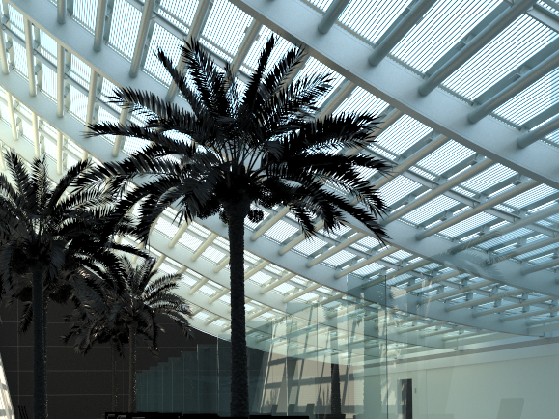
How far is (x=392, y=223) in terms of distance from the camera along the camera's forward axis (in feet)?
67.7

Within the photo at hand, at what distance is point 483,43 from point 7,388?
33042mm

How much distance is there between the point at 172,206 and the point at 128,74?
6.51m

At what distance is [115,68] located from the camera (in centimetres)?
1973

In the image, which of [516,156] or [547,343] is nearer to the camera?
[547,343]

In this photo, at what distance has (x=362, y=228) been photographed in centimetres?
2042

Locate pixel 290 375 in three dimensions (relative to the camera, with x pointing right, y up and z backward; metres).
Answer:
(0.18, -2.55, -12.95)

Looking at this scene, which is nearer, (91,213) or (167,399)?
(91,213)

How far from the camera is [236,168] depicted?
13.8 m

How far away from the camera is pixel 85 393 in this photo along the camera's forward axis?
41.5m

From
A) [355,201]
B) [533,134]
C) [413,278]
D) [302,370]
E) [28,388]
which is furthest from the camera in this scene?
[28,388]

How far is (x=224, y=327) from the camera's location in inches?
1693

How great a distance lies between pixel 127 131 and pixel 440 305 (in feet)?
20.6

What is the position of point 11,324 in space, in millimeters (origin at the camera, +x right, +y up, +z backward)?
(-13460, -5656, -41374)

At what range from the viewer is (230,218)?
13.9 meters

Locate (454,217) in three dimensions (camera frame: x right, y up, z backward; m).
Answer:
(3.78, -0.22, -18.84)

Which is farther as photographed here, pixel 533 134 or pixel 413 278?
pixel 533 134

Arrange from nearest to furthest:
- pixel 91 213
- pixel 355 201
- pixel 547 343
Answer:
pixel 547 343 → pixel 91 213 → pixel 355 201

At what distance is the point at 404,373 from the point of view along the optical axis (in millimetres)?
9887

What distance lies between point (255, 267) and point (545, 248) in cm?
2198

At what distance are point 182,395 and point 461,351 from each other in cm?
1619

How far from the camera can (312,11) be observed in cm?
1440

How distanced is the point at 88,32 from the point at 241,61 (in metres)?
4.94
